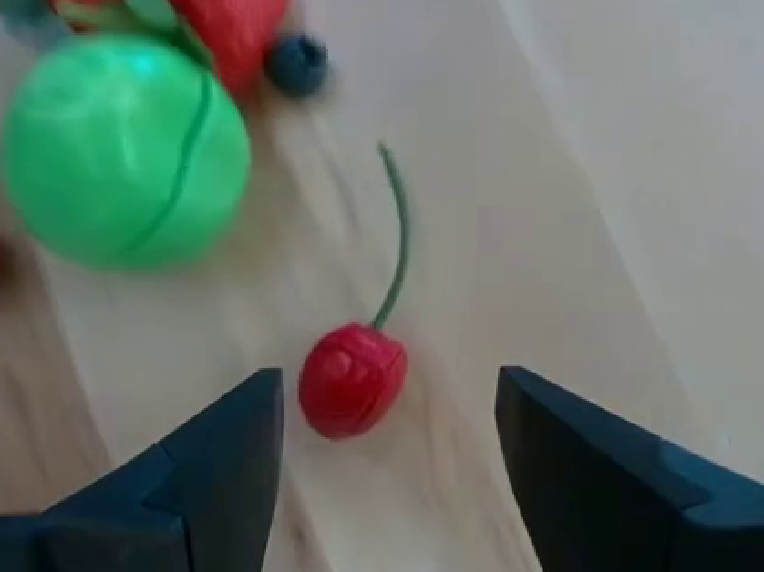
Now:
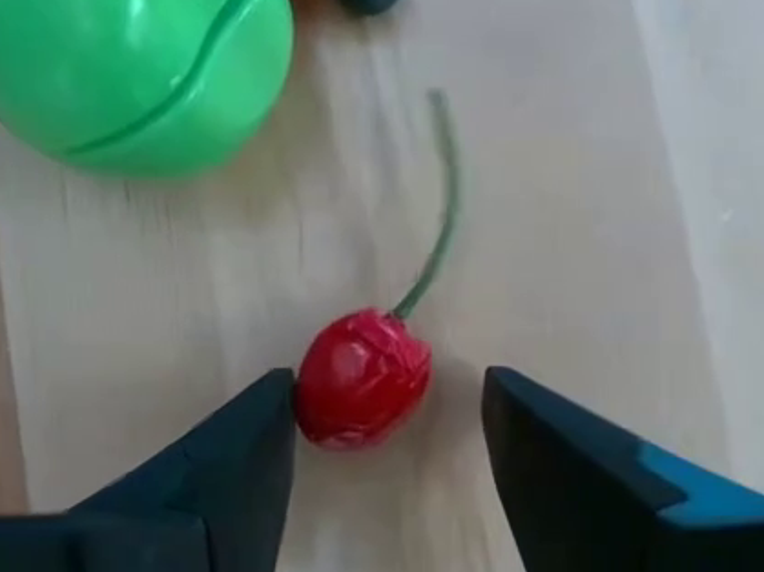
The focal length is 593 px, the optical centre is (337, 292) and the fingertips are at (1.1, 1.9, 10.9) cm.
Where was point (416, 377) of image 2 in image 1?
[389, 372]
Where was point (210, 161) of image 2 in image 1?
[206, 243]
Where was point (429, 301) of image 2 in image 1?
[404, 311]
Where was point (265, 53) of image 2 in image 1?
[228, 157]
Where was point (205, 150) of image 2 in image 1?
[199, 236]
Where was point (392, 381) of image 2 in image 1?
[370, 378]
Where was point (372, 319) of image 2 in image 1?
[350, 331]
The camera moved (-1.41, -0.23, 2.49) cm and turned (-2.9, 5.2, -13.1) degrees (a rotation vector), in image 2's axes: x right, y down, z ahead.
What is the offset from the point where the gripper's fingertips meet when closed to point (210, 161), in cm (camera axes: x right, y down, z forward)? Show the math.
In image 1: (206, 243)
Lens distortion: small
With the camera's turn undone = (206, 243) rotated by (2.9, -5.2, 13.1) degrees = (166, 176)
Disparity in x = 166 − 210 = -44 px
Pixels from centre = 166 − 337 = -171 px
Depth = (focal length × move right − pixels from centre × move ahead) ÷ disparity = (593 × (-1.41) − (-171) × 2.49) ÷ (-44) = (-836.13 − (-425.79)) ÷ (-44) = -410.34 ÷ (-44) = 9.3 cm
Right of the camera = (x − centre x) × depth ÷ focal length = (210 − 337) × 9.3 ÷ 593 = -2.0 cm
Down from the camera = (y − centre y) × depth ÷ focal length = (161 − 292) × 9.3 ÷ 593 = -2.1 cm
Offset = (right, down, depth) − fingertips = (-2.0, -2.1, 9.3) − (1.1, 1.9, 10.9) = (-3.1, -4.0, -1.6) cm
If I closed now, would that point be between the fingertips? no
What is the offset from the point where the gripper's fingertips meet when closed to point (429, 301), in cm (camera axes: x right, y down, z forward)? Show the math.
In image 1: (404, 311)
Lens distortion: small
With the camera's turn undone = (404, 311) rotated by (2.9, -5.2, 13.1) degrees = (348, 290)
Disparity in x = 348 − 429 = -81 px
Pixels from centre = 348 − 337 = 11 px
Depth = (focal length × move right − pixels from centre × move ahead) ÷ disparity = (593 × (-1.41) − 11 × 2.49) ÷ (-81) = (-836.13 − 27.39) ÷ (-81) = -863.52 ÷ (-81) = 10.7 cm
Right of the camera = (x − centre x) × depth ÷ focal length = (429 − 337) × 10.7 ÷ 593 = 1.7 cm
Down from the camera = (y − centre y) × depth ÷ focal length = (301 − 292) × 10.7 ÷ 593 = 0.2 cm
Offset = (right, down, depth) − fingertips = (1.7, 0.2, 10.7) − (1.1, 1.9, 10.9) = (0.6, -1.7, -0.2) cm
If I closed now, would that point be between the fingertips? maybe
